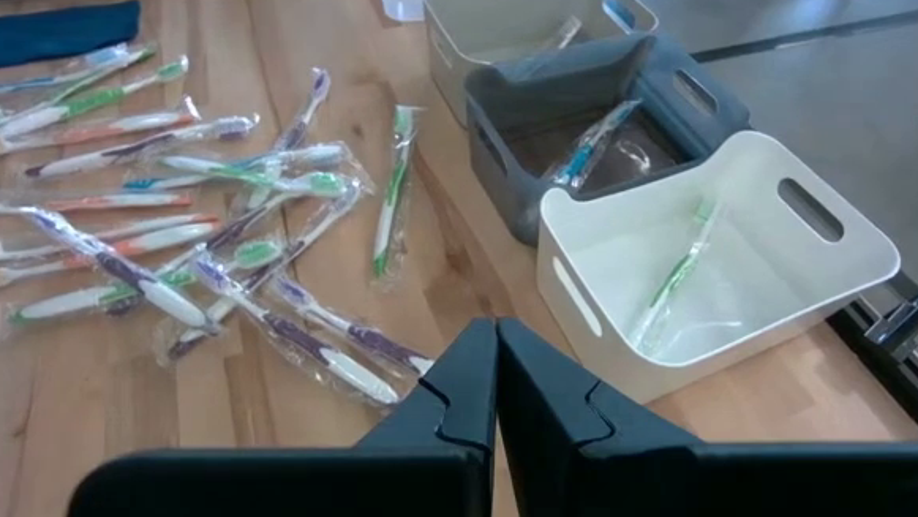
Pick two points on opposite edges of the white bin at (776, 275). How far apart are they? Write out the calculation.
Real span ≈ 20.5 cm
Edge pixels: (555, 315), (833, 191)
Span in pixels = √((833 - 555)² + (315 - 191)²) = 304 px
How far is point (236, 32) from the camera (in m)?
0.583
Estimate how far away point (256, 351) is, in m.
0.348
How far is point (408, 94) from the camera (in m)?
0.522
